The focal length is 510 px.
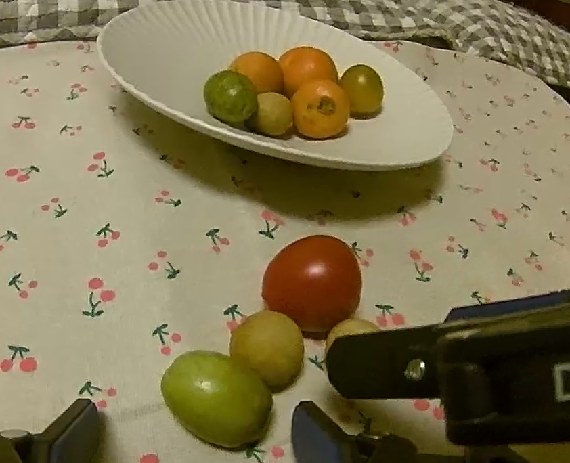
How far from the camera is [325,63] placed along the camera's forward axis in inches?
12.18

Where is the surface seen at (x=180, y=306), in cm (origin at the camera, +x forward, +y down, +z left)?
(19.3, 2.9, 4.1)

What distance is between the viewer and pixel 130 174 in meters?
0.24

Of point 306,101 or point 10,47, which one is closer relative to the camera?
point 306,101

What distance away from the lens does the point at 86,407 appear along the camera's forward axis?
0.422 feet

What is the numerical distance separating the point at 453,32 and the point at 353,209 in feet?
1.32

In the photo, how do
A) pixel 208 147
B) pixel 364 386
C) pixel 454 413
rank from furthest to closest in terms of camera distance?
1. pixel 208 147
2. pixel 364 386
3. pixel 454 413

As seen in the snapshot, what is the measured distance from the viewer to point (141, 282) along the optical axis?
0.20 metres

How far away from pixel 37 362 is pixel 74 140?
0.448 feet

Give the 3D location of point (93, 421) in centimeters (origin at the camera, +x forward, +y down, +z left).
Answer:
(13.4, 5.6, 5.6)

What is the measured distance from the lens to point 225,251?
0.22 metres

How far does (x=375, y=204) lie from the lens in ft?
0.89

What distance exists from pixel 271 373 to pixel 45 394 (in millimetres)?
79

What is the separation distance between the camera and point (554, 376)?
7.5 centimetres

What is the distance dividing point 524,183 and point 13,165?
13.29 inches

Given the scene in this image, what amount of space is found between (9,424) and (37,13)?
0.31 m

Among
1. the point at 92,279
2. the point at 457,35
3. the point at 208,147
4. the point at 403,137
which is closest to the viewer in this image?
the point at 92,279

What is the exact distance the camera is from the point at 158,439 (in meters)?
0.15

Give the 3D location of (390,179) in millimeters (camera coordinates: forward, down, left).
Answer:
(293, -31, -62)

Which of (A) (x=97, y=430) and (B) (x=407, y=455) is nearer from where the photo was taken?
(B) (x=407, y=455)

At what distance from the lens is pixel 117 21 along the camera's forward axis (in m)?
0.28

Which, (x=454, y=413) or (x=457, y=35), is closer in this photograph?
(x=454, y=413)

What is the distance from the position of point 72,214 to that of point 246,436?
0.436ft
